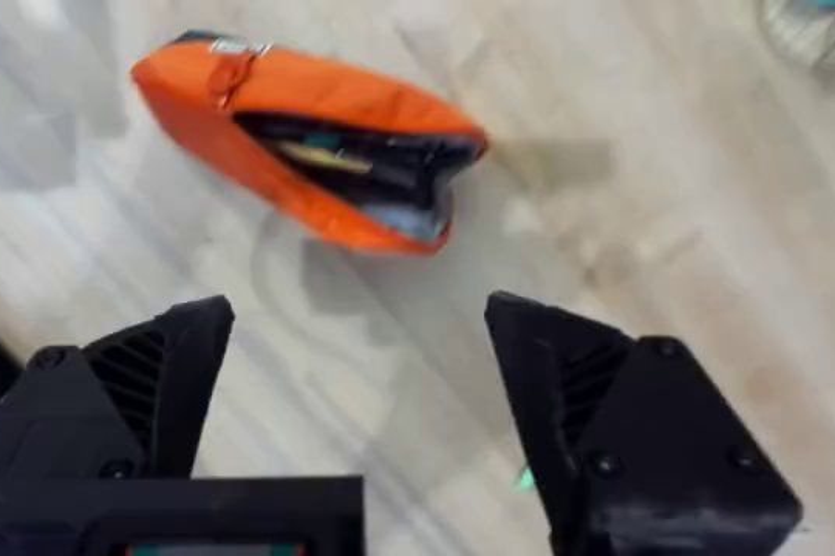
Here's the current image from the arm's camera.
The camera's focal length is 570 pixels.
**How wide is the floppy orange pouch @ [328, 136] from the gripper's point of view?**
Probably around 0.096 meters.

